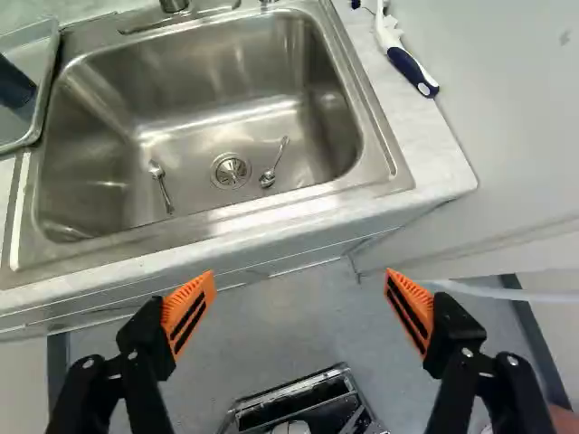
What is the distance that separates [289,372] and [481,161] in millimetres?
1101

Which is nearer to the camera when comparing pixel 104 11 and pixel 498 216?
pixel 498 216

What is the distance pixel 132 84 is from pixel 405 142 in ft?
1.954

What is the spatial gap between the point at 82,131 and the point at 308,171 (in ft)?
1.567

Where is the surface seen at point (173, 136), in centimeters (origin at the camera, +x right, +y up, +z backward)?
(-33.5, 24.1, -58.1)

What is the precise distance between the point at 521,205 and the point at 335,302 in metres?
0.941

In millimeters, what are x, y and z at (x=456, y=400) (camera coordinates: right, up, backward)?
(64, -70, -85)

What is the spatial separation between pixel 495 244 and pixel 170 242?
1.520ft

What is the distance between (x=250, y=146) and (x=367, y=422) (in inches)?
41.07

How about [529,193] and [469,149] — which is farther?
[469,149]

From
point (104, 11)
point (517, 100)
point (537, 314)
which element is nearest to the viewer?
point (517, 100)

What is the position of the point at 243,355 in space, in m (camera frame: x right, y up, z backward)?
(-0.260, -0.628, -1.042)

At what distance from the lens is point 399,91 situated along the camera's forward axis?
360mm

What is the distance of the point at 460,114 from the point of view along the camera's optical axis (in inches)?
12.75

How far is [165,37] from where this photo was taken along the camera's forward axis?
42.7 cm

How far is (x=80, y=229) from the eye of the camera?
1.210 feet

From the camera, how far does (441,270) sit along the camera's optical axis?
447 millimetres

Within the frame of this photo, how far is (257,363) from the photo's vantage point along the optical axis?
1032 millimetres

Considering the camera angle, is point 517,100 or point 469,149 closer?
point 517,100

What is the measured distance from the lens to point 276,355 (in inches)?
40.90

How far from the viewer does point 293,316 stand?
1086 mm

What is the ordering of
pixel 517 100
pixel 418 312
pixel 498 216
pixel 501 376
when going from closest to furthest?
pixel 501 376 < pixel 418 312 < pixel 517 100 < pixel 498 216

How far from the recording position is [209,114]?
584 millimetres
